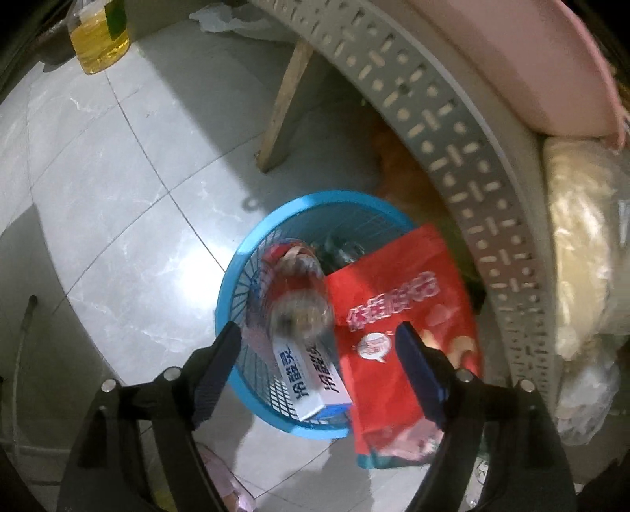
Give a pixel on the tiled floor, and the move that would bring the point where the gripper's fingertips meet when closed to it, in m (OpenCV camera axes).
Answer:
(118, 189), offset (-0.354, -0.173, 0.183)

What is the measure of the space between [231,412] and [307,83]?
50.0cm

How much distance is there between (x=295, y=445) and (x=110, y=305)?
1.467 ft

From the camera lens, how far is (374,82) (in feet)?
0.39

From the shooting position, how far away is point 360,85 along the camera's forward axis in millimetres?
126

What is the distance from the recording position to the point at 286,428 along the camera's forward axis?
18.9 centimetres

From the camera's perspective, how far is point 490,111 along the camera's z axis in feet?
0.28

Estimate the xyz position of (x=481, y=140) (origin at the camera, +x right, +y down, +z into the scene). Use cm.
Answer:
(8.9, -6.7, 9.4)

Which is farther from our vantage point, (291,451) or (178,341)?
(291,451)

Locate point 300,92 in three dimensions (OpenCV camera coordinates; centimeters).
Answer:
(-1.5, -17.3, 19.7)

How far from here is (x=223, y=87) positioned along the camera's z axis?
1.258ft

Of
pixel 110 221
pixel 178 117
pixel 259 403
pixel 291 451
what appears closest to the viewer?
pixel 259 403

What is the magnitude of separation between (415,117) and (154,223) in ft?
1.31

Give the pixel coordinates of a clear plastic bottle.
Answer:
(299, 291)

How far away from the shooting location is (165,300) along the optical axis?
34.2 cm

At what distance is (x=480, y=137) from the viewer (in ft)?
0.31

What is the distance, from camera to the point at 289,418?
19.6 cm

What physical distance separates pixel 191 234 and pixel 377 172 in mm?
389

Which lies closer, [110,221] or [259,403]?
[259,403]

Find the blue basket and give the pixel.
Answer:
(252, 252)
